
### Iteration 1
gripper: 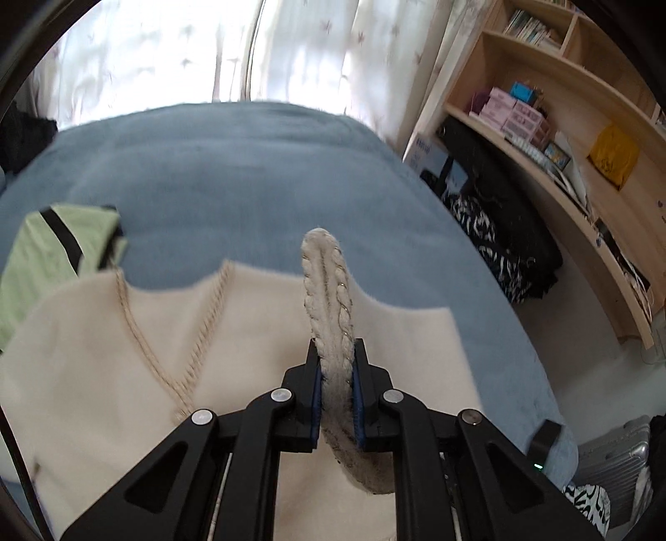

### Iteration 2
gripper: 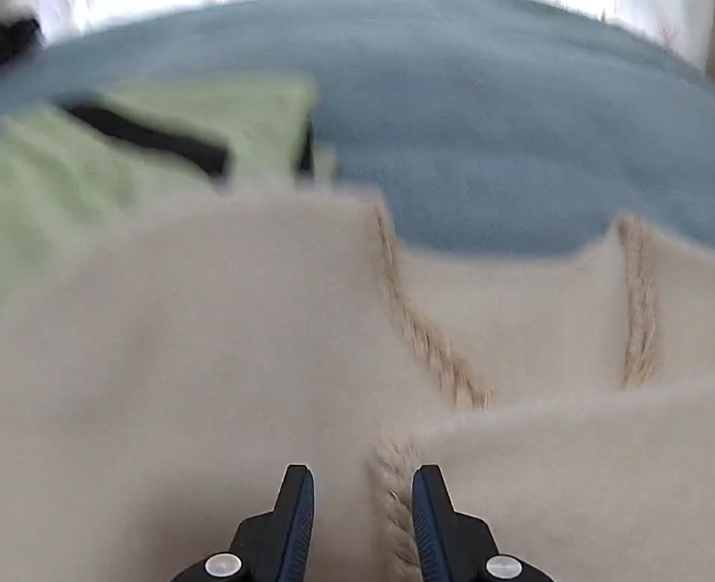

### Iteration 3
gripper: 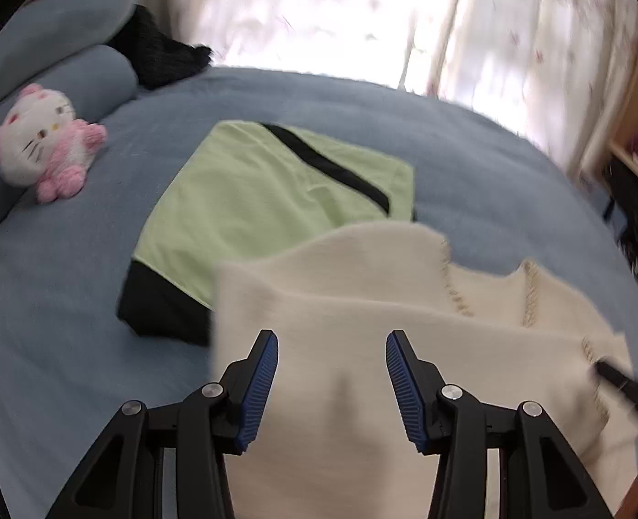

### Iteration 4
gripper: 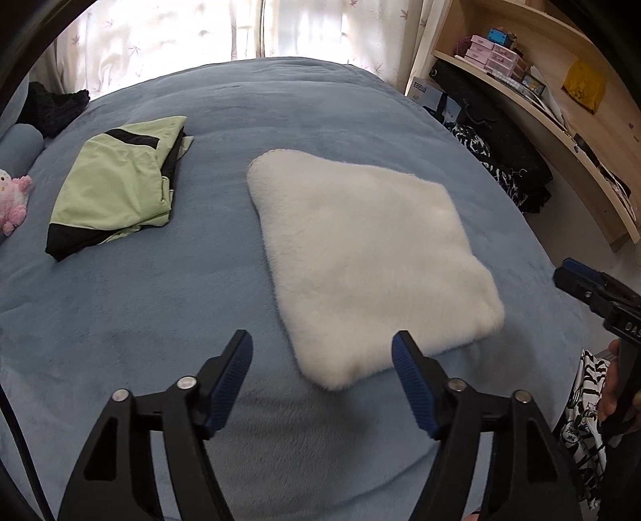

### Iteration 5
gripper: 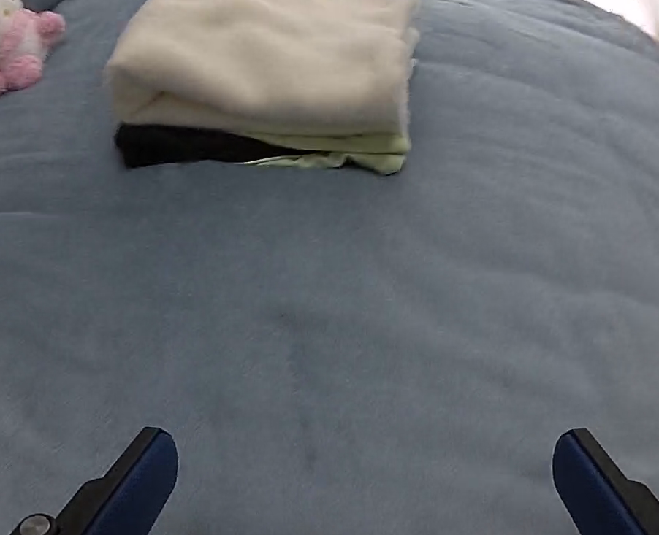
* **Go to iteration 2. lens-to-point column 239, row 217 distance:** 7.1 inches
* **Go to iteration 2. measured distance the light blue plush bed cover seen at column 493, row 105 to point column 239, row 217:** 11.9 inches
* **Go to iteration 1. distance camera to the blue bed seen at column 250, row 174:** 19.9 inches
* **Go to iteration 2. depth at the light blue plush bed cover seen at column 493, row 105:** 15.1 inches
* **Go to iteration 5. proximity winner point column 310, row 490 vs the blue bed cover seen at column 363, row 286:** point column 310, row 490
